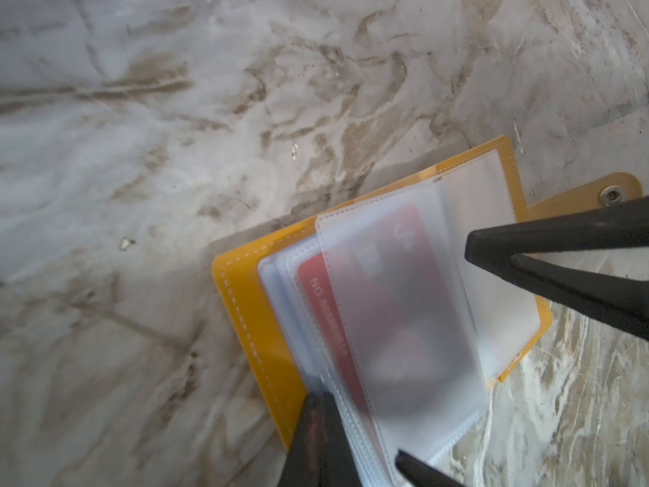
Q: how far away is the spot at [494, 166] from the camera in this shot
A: 5.6 inches.
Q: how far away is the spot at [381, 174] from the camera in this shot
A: 4.9 inches.
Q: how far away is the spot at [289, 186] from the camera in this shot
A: 4.1 inches.
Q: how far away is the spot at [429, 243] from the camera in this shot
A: 4.4 inches.
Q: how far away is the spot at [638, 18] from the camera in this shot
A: 10.3 inches.
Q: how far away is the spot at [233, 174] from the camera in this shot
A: 3.8 inches.
